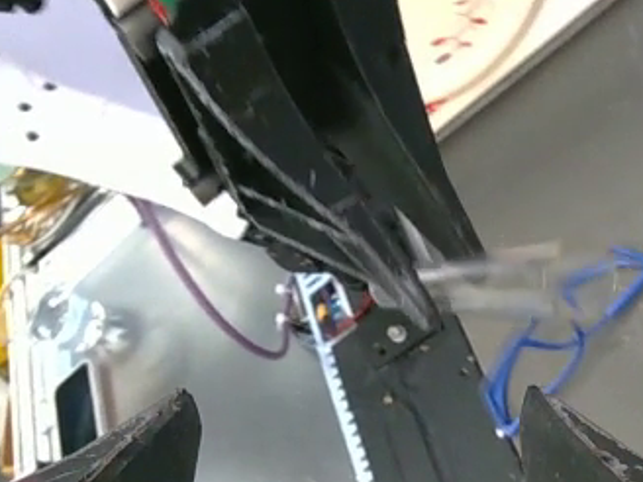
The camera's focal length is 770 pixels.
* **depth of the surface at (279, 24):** 22.2 cm
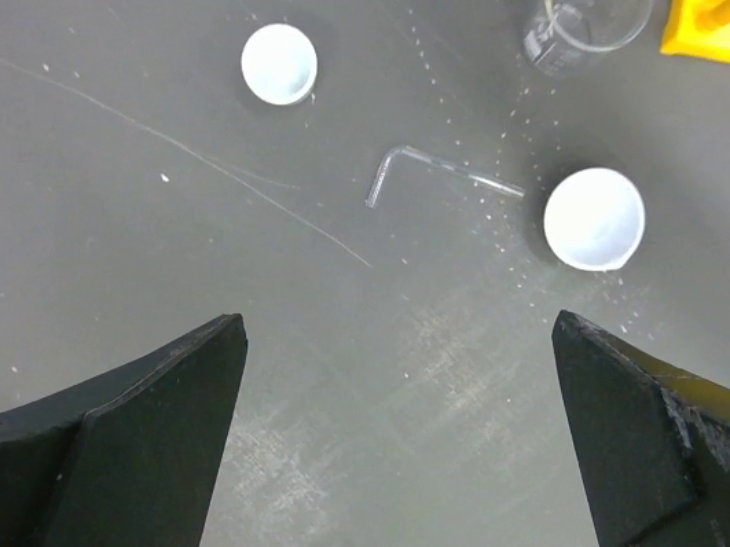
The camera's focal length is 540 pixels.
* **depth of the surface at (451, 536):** 38.0 cm
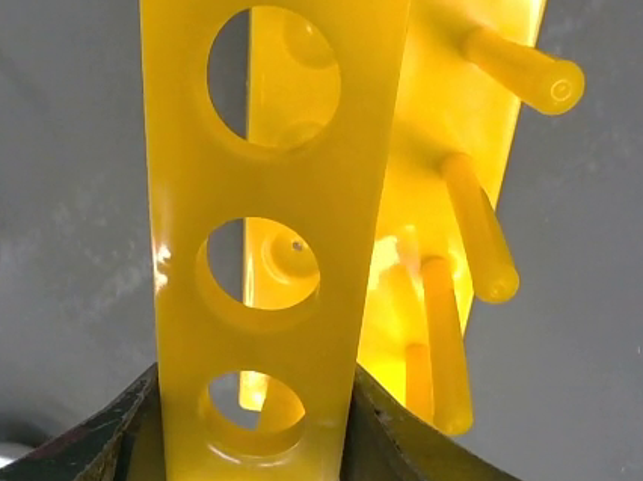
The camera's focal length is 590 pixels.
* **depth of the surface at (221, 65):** 17.9 cm
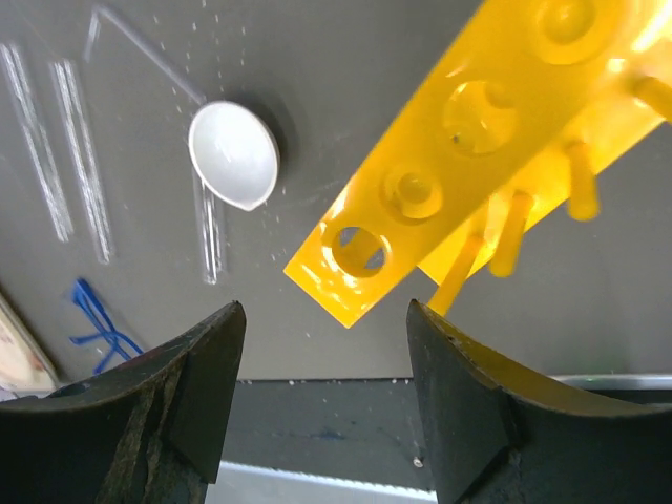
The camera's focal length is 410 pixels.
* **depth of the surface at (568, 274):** 21.6 cm
